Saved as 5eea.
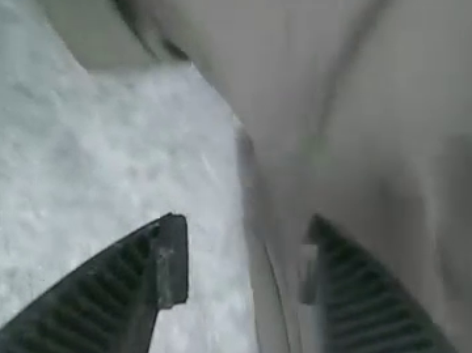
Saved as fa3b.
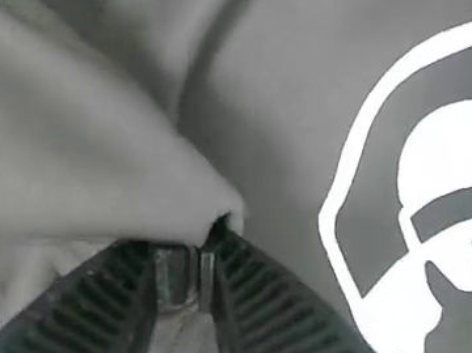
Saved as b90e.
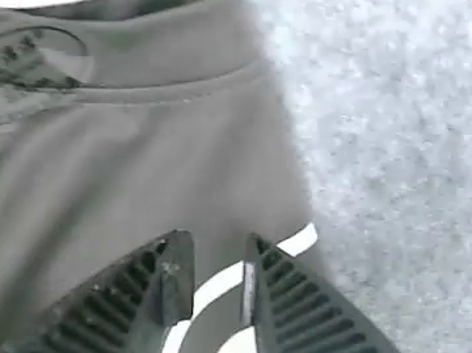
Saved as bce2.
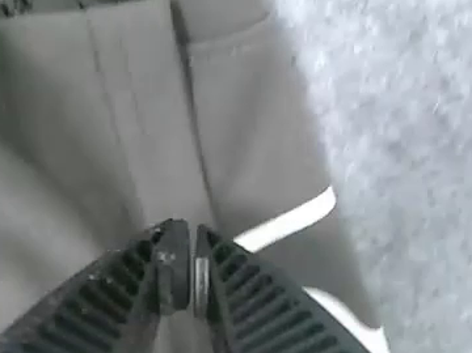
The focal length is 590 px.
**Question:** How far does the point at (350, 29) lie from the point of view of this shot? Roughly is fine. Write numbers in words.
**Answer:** sixteen centimetres

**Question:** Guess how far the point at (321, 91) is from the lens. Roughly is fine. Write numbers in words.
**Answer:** sixteen centimetres

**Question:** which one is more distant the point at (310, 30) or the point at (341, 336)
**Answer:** the point at (310, 30)

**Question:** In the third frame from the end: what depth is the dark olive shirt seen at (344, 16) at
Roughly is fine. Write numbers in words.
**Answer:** thirteen centimetres

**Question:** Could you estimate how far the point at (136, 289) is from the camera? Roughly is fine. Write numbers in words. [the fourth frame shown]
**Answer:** eleven centimetres

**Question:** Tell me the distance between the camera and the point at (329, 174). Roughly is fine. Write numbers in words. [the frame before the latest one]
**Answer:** seventeen centimetres

